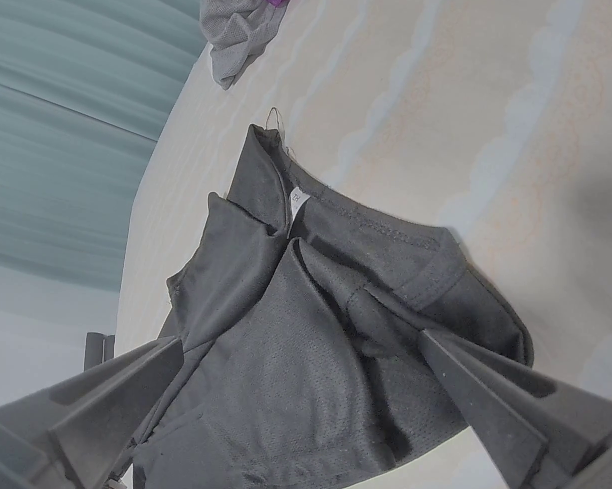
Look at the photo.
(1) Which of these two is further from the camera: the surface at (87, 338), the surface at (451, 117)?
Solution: The surface at (87, 338).
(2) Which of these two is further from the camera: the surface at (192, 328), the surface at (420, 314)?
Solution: The surface at (192, 328).
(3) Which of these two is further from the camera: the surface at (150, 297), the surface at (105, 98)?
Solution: The surface at (105, 98).
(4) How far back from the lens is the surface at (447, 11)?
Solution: 104 mm.
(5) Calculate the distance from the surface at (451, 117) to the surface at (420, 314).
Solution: 88 mm.
